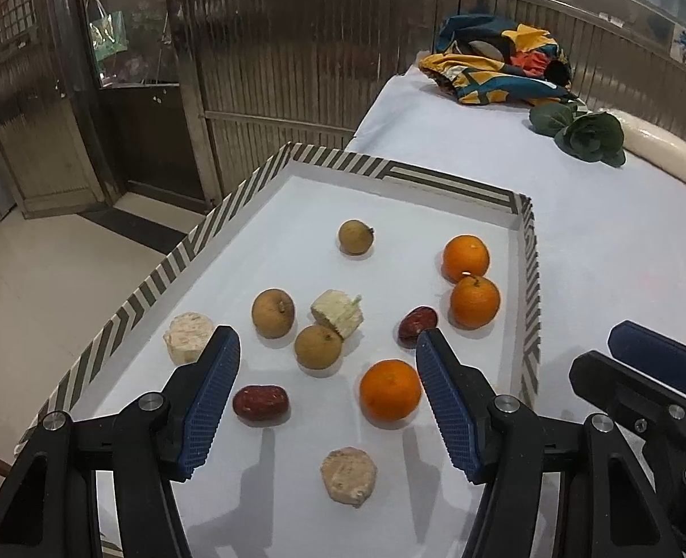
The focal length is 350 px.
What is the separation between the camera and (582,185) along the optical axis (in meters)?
0.342

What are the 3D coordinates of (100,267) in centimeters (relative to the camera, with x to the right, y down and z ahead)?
(-106.8, -3.1, 128.1)

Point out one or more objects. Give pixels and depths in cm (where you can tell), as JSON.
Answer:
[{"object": "white radish", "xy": [670, 159]}, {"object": "tray", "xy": [528, 278], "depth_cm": 21.6}]

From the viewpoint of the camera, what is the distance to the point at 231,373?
0.356ft

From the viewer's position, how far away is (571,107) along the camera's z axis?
41.1cm

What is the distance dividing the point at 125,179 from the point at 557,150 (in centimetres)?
195.4

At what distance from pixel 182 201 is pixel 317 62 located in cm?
105.7

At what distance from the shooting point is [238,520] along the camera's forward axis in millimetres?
136

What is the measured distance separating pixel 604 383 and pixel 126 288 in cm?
146.6

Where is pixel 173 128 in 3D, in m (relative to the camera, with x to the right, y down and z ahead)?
(-0.698, -0.609, 1.225)

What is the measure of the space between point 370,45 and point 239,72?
0.400m

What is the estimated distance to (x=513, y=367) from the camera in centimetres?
19.0

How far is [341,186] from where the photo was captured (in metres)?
0.315

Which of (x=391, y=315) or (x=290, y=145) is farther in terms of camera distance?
(x=290, y=145)

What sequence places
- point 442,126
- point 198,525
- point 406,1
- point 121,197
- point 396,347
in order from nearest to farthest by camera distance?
1. point 198,525
2. point 396,347
3. point 442,126
4. point 406,1
5. point 121,197

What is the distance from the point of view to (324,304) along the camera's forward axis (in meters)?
0.195

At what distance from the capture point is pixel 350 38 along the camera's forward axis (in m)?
0.671

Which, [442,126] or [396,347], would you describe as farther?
[442,126]
